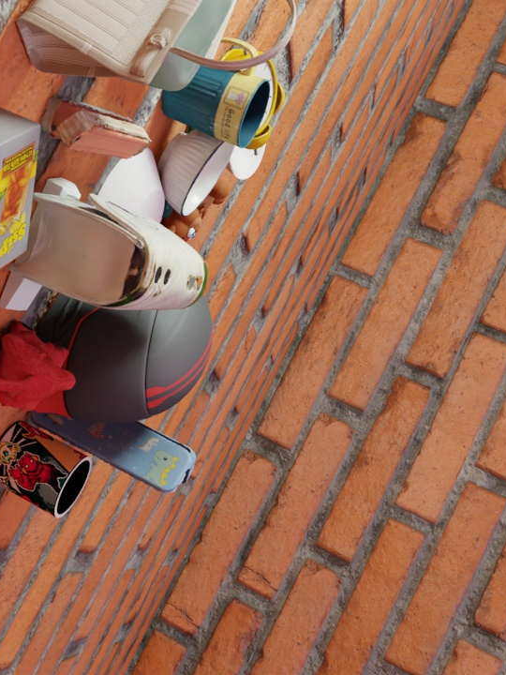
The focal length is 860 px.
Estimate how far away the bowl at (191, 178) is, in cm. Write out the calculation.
Endpoints: (217, 139), (174, 211)
True size ~ 10.6 cm
Apparent size = sqrt((217 - 174)**2 + (211 - 139)**2) = 84 px
Distance = focal length * true size / apparent size = 860 * 10.6 / 84 = 108.5 cm
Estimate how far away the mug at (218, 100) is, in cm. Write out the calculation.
Endpoints: (163, 113), (254, 50)
True size ~ 13.1 cm
Apparent size = sqrt((254 - 163)**2 + (113 - 50)**2) = 111 px
Distance = focal length * true size / apparent size = 860 * 13.1 / 111 = 101.5 cm
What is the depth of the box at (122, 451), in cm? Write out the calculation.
Endpoints: (32, 411), (178, 486)
True size ~ 20.5 cm
Apparent size = sqrt((178 - 32)**2 + (486 - 411)**2) = 164 px
Distance = focal length * true size / apparent size = 860 * 20.5 / 164 = 107.5 cm
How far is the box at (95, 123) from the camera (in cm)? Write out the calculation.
Endpoints: (42, 116), (149, 144)
True size ~ 11.1 cm
Apparent size = sqrt((149 - 42)**2 + (144 - 116)**2) = 111 px
Distance = focal length * true size / apparent size = 860 * 11.1 / 111 = 86.0 cm
